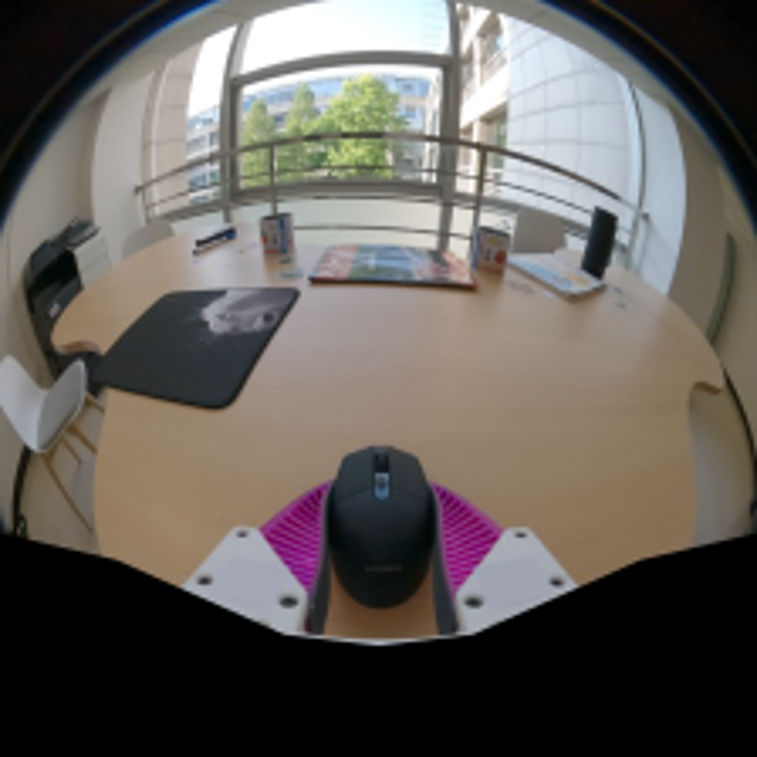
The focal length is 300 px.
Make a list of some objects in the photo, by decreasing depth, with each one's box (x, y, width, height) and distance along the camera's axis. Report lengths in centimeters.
1. white chair: [510, 210, 54, 43]; 122.4 cm
2. white book: [507, 253, 98, 44]; 56.0 cm
3. black rectangular speaker: [581, 206, 37, 74]; 53.6 cm
4. printed mug: [260, 213, 34, 47]; 52.7 cm
5. printed mug: [473, 226, 37, 48]; 48.9 cm
6. black mouse pad: [95, 287, 202, 122]; 31.4 cm

